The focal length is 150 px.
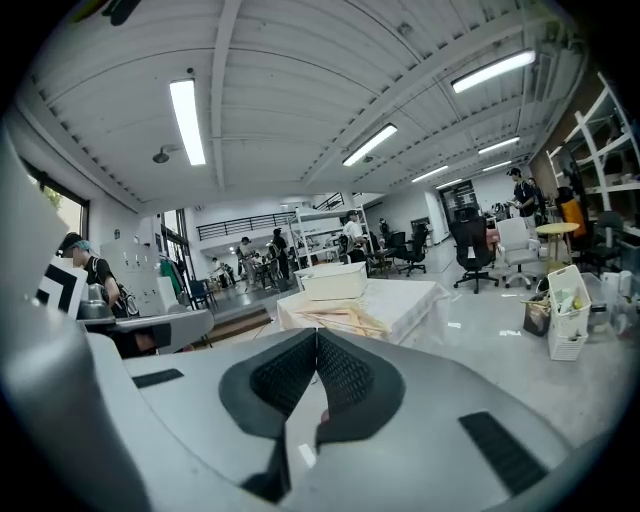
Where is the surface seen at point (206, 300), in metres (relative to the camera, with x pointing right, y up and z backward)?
(-3.151, -1.311, -3.579)

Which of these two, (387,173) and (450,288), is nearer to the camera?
(450,288)

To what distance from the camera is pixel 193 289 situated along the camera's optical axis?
10.254 feet

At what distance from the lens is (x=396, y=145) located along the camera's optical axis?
9.006 feet

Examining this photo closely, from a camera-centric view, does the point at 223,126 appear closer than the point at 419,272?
Yes

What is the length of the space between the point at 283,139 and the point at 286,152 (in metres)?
0.375

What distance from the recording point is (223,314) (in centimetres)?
272.1

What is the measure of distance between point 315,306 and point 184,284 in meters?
3.894

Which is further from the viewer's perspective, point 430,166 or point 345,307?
point 430,166

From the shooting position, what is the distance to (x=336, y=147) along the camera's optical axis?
7.812ft

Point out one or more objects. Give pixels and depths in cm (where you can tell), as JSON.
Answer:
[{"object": "hangers", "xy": [346, 321]}, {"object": "container", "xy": [335, 280], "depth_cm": 78.2}]

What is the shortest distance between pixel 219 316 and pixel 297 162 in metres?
3.553

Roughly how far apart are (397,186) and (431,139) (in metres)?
2.583

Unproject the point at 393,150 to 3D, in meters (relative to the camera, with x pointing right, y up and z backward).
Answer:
(1.760, 2.443, -2.960)

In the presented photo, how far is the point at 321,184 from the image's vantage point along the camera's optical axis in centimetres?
403.6

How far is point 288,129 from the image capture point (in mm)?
1860

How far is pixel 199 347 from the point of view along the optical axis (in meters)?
1.863

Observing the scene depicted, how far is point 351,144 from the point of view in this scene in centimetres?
255.0
